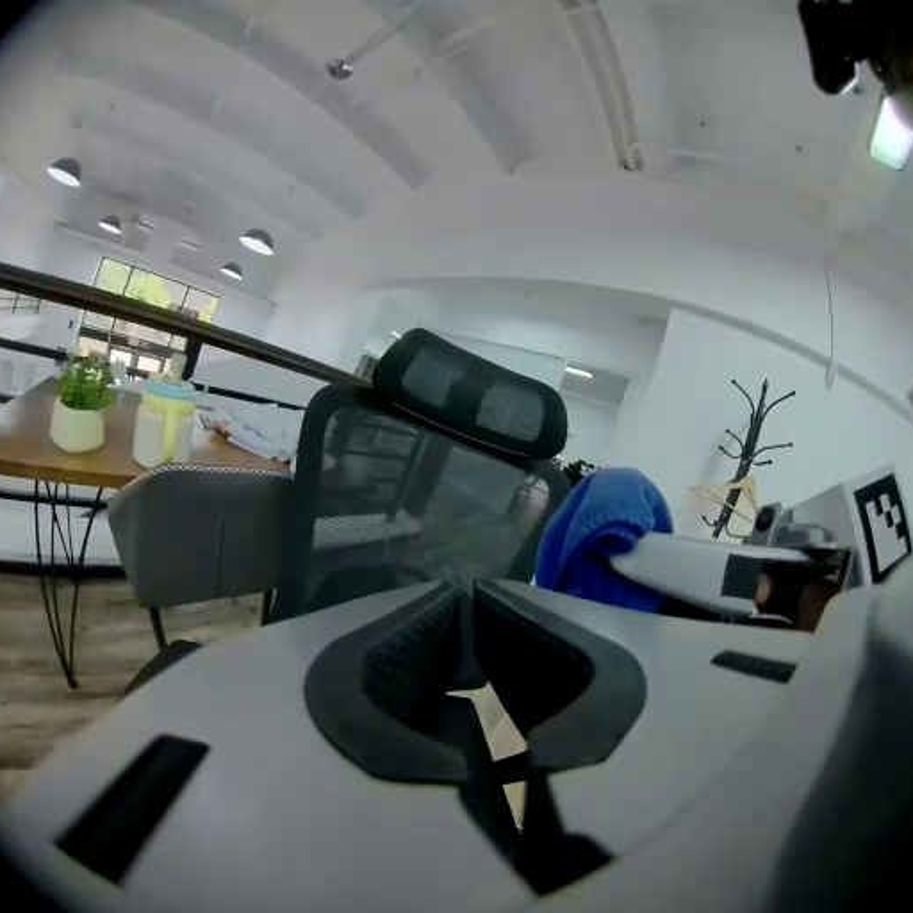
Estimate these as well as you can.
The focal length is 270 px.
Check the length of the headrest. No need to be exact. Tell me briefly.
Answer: Approximately 35 cm.
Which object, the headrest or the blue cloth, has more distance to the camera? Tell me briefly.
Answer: Probably the headrest.
